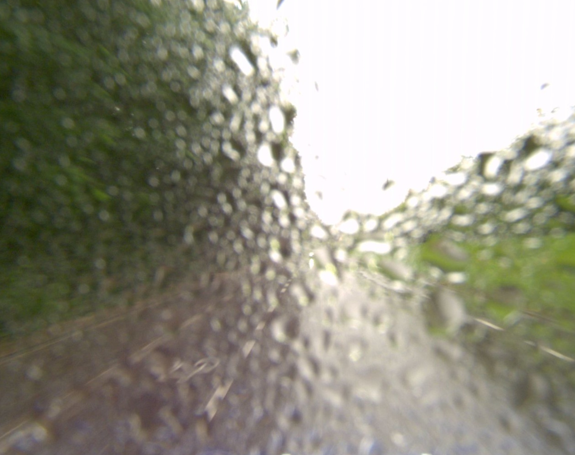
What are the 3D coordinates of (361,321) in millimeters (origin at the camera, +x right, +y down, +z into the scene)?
(1588, 2033, 8832)

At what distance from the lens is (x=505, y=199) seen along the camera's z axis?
682 inches

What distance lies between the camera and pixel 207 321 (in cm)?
900

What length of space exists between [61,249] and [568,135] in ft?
45.7

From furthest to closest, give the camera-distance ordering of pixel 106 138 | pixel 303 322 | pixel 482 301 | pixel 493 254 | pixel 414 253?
pixel 414 253
pixel 493 254
pixel 482 301
pixel 303 322
pixel 106 138

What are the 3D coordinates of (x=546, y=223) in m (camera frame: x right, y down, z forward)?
(9.20, -0.11, 14.77)

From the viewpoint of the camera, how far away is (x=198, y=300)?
11671 millimetres

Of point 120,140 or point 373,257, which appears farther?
point 373,257

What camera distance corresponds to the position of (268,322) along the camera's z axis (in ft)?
28.9

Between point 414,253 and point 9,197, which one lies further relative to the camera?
point 414,253

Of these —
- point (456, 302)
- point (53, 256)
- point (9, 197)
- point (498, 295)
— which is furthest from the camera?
point (456, 302)

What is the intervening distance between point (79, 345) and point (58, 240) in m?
2.08

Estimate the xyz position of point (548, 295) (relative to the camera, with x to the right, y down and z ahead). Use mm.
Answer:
(5922, 1565, 9348)

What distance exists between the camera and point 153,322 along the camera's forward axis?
838cm

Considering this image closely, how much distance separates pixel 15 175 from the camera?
16.3ft

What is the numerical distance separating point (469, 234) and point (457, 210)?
1.46 metres

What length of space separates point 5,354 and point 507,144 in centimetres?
1752

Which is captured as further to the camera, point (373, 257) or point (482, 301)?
point (373, 257)

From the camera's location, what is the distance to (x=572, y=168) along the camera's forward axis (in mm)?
12519

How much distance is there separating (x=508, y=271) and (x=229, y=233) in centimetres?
1319

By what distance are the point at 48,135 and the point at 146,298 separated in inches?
298

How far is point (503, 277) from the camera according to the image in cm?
1194

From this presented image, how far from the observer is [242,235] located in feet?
82.0
